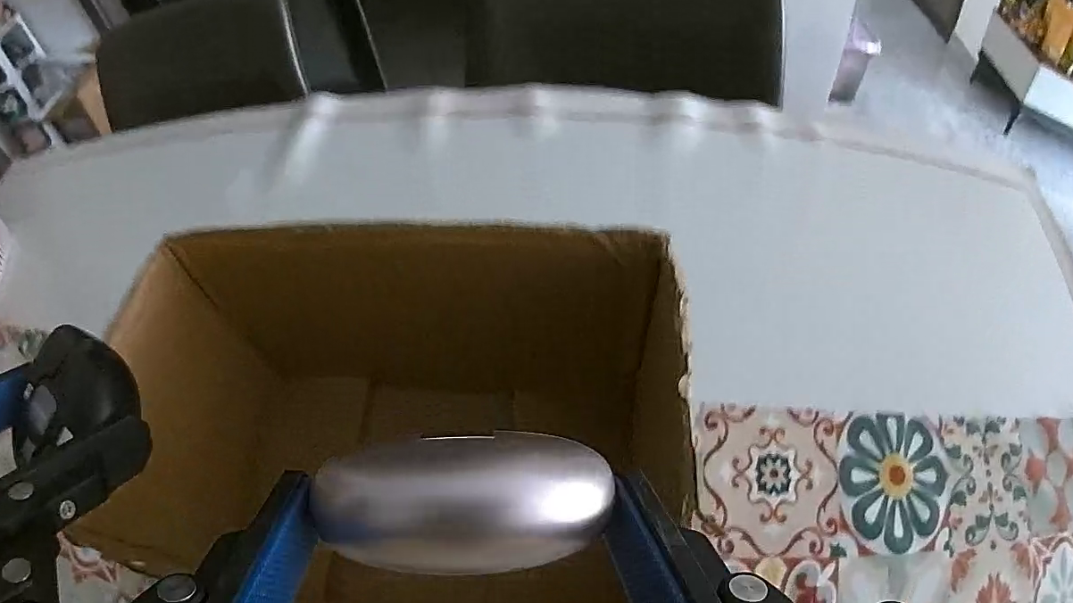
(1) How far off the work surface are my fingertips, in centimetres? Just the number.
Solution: 18.3
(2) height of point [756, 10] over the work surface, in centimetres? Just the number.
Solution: 2.6
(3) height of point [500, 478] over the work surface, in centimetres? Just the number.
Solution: 21.2
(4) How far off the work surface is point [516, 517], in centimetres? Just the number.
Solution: 21.1
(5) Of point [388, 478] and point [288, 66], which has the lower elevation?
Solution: point [288, 66]
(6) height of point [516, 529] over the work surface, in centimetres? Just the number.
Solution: 21.0
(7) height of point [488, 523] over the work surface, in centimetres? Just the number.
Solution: 21.2
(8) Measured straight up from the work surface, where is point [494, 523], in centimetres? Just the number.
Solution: 21.1
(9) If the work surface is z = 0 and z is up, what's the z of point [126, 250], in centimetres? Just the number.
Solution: 0.0
